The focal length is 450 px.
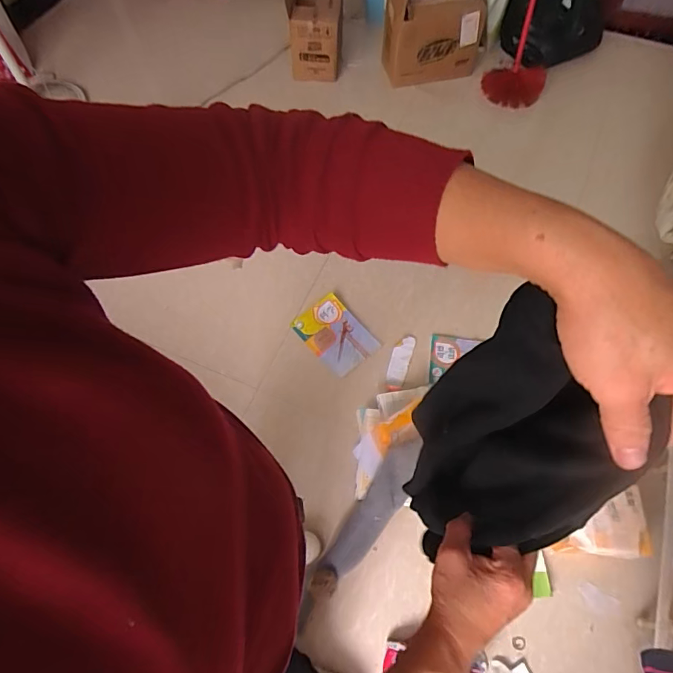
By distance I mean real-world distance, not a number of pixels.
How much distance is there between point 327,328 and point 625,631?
118.0 centimetres

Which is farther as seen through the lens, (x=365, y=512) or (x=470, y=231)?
(x=365, y=512)

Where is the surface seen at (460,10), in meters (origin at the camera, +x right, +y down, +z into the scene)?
(0.597, -1.564, 2.147)

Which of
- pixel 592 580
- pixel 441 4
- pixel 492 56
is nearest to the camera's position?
pixel 592 580

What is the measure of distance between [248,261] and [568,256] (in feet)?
5.145

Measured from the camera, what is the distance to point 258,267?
166.8cm

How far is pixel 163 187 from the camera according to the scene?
0.274 m

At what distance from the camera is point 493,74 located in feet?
7.263

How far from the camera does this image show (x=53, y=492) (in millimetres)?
190

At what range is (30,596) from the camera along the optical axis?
0.565 ft

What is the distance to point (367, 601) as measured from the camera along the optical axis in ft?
4.005

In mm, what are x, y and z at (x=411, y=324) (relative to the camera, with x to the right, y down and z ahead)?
(259, -43, 1553)

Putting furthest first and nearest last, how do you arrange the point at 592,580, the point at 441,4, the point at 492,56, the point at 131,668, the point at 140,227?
the point at 492,56 → the point at 441,4 → the point at 592,580 → the point at 140,227 → the point at 131,668

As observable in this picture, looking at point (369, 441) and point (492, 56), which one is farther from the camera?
point (492, 56)

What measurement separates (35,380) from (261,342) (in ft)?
4.550

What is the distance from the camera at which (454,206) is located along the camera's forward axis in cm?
23.8

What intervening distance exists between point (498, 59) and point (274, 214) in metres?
2.517

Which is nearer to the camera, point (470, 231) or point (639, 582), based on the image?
point (470, 231)

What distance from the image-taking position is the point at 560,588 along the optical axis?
47.14 inches

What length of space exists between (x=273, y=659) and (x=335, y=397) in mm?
1114

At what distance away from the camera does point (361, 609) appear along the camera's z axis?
1217 mm

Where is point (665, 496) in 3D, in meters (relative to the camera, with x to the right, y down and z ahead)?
(0.928, 0.452, 1.263)

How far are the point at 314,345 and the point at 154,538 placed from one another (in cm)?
130.9
